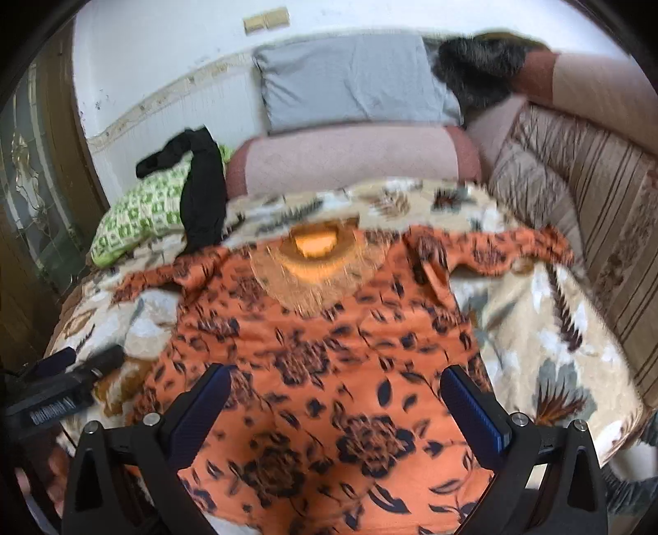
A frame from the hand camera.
camera depth of pixel (330, 447)	22.6 cm
camera depth of pixel (173, 215)	58.3 cm
camera depth of pixel (438, 446)	20.8 cm
camera depth of pixel (288, 238)	53.0 cm
camera depth of pixel (418, 403)	24.8 cm
